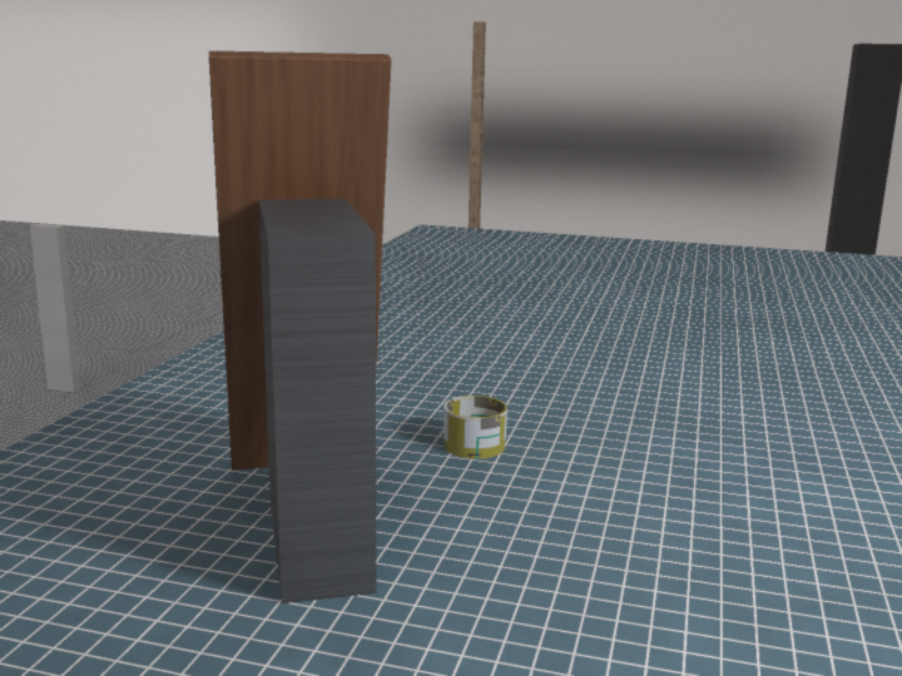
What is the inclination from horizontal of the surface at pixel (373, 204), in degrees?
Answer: 74 degrees
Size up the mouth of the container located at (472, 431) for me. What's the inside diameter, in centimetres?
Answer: 4 centimetres
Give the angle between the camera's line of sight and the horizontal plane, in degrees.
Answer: 17 degrees
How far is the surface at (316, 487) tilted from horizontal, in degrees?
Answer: 90 degrees
